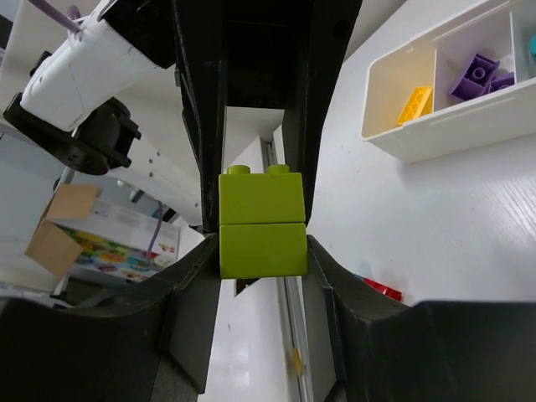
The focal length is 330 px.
What depth would a depth sensor at the camera report for the lime brick seen at (x=272, y=249), in cm? Just the number. Answer: 11.8
Okay, and how long is the lime brick seen at (x=272, y=249), in cm? Just the number. Answer: 3.1
How wide must the gripper open to fit around the lime brick seen at (x=272, y=249), in cm? Just the number. Answer: 1.8
Please tell me the depth of the purple brick seen at (x=471, y=84) as seen from the camera. (in cm) Just the number. Answer: 40.0
